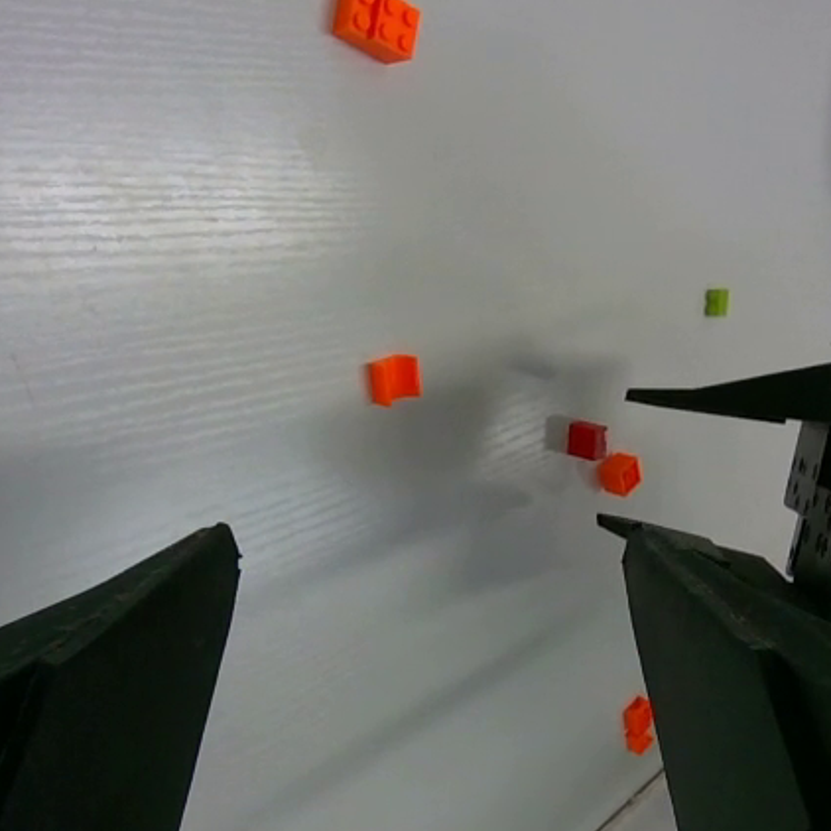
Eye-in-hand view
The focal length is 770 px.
(1) If a scanner bar swept this photo starting at its right side, which would it pass over later, the orange lego at column 373, row 20 or the lime-green brick at column 719, row 296?
Solution: the orange lego
(2) If I tell someone to run a cable straight from the camera to one object, which needs less cable, the orange lego at column 373, row 20 or the lime-green brick at column 719, row 296?
Solution: the orange lego
(3) Assuming the orange lego at column 373, row 20 and the lime-green brick at column 719, row 296 were identical in real size, which would cover fewer pixels, the orange lego at column 373, row 20 or the lime-green brick at column 719, row 296?
Solution: the lime-green brick
(4) Is pulling the orange lego at column 373, row 20 to the right in the photo a way to move it away from the lime-green brick at column 719, row 296?
Solution: no
